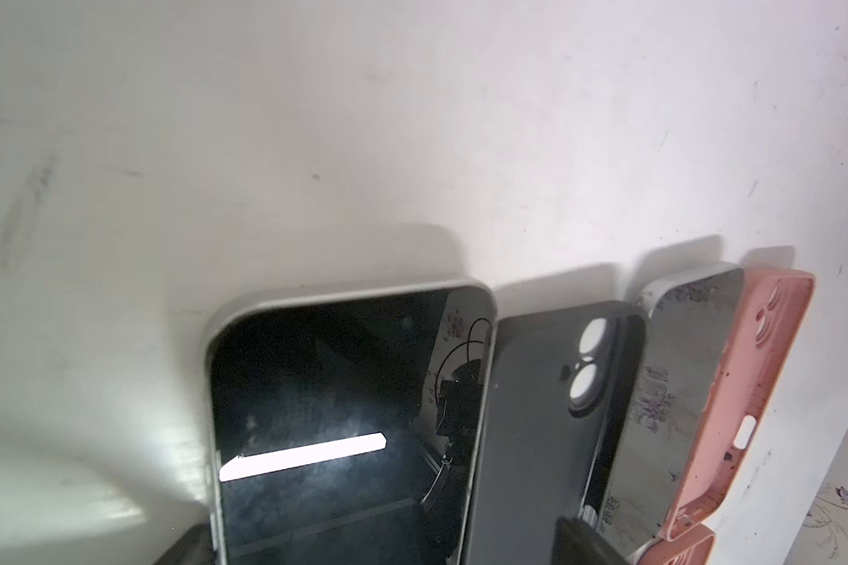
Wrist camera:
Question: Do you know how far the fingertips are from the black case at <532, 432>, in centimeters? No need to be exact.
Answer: about 7 centimeters

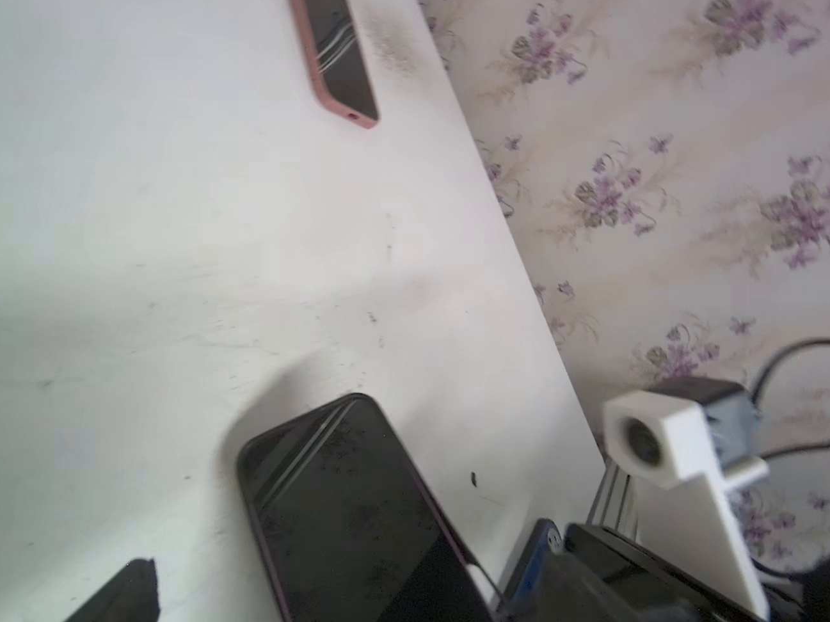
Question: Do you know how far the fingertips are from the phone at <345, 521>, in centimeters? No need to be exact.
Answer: about 10 centimeters

